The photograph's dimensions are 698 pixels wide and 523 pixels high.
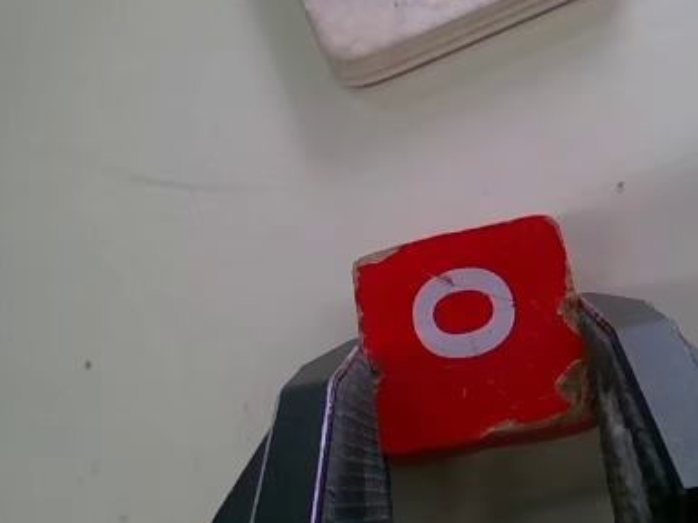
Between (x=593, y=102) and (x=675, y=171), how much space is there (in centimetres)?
1.9

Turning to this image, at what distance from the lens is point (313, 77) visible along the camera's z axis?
14.3 cm

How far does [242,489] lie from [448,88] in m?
0.09

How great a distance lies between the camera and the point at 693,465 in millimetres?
60

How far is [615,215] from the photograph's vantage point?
115mm

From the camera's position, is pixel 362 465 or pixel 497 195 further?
pixel 497 195

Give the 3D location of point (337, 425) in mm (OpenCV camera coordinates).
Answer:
(-1, 18, 77)

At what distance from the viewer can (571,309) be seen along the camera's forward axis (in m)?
0.10

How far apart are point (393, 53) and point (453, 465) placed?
7.3 centimetres

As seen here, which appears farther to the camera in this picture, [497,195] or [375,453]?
[497,195]

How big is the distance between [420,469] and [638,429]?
50 mm

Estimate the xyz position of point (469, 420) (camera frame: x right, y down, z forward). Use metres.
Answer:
(0.016, 0.021, 0.094)

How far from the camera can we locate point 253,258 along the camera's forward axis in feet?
0.42

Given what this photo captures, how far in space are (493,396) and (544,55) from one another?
69mm

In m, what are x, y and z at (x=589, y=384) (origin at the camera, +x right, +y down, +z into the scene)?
(0.032, 0.016, 0.092)

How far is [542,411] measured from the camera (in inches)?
3.72

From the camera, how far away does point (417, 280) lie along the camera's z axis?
0.339 ft

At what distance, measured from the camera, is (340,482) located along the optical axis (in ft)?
0.24

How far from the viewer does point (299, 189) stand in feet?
0.44

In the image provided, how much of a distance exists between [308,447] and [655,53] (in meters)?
0.10

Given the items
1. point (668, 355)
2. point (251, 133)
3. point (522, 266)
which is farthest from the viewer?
point (251, 133)

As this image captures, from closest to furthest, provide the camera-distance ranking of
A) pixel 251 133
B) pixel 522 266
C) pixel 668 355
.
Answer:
1. pixel 668 355
2. pixel 522 266
3. pixel 251 133
